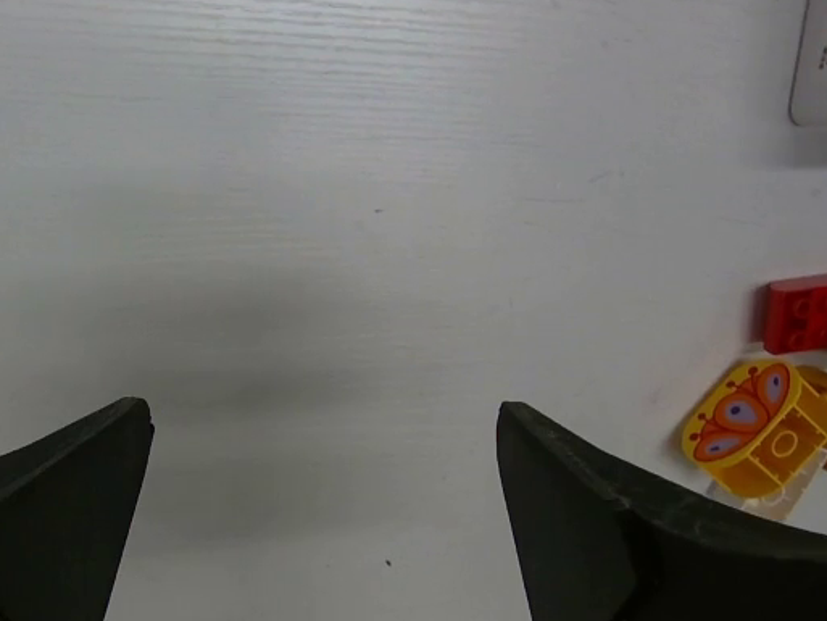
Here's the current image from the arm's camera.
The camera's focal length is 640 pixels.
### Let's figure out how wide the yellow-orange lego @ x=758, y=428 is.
I'd say 6.0 centimeters.

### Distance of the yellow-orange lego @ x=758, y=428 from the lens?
28.7 centimeters or so.

